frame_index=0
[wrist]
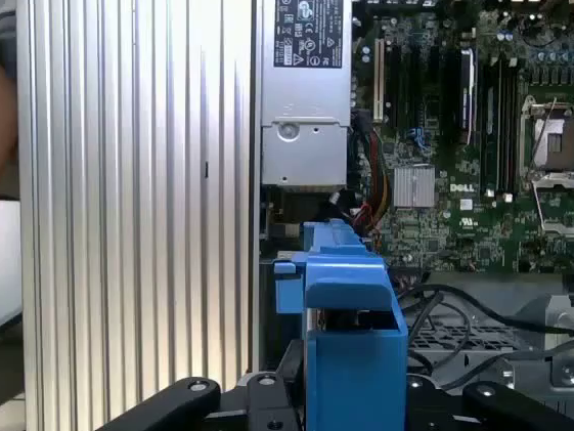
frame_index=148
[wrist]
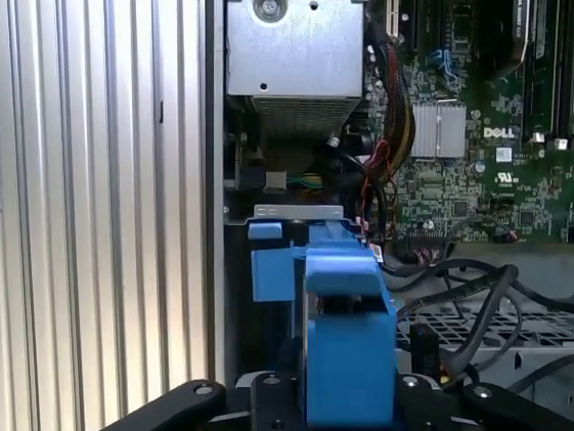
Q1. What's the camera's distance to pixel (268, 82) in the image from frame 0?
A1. 30.1 centimetres

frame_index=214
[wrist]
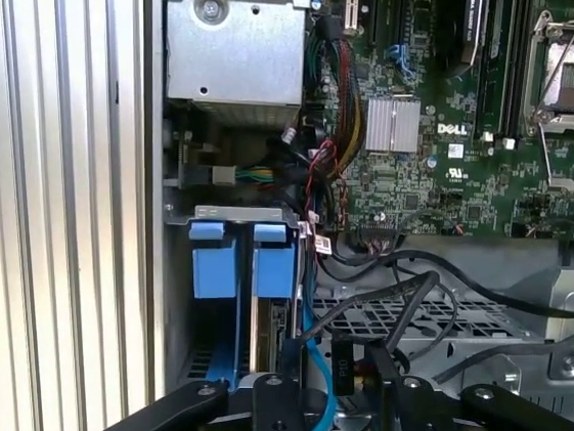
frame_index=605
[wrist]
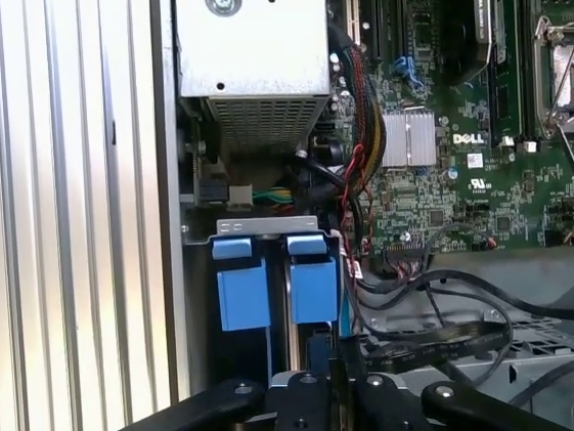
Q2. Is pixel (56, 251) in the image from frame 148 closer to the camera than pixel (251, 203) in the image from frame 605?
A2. No

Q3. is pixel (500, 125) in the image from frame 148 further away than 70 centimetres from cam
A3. No

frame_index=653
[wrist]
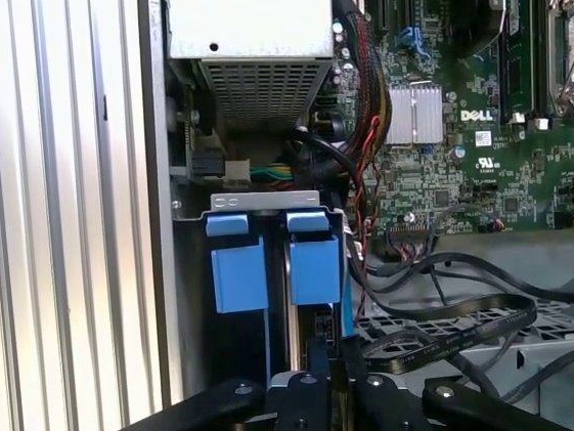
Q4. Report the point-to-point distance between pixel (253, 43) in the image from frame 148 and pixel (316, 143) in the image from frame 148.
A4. 14.7 centimetres

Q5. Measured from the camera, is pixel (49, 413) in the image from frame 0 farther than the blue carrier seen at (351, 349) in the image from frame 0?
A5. Yes

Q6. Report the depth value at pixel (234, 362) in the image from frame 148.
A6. 24.0 centimetres

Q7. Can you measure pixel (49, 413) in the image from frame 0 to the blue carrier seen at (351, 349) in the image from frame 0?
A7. 49.2 centimetres

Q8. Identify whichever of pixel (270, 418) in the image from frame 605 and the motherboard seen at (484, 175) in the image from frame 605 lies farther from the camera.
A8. The motherboard seen at (484, 175) in the image from frame 605

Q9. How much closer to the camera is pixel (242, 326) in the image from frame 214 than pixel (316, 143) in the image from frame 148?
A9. 7.2 centimetres

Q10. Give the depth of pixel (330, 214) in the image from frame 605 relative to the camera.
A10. 27.3 centimetres

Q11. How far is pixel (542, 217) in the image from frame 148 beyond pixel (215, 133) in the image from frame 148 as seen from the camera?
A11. 15.9 centimetres

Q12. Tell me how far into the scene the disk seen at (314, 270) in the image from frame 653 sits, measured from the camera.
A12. 16.5 centimetres

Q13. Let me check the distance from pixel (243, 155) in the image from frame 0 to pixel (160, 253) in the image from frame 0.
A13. 14.3 centimetres

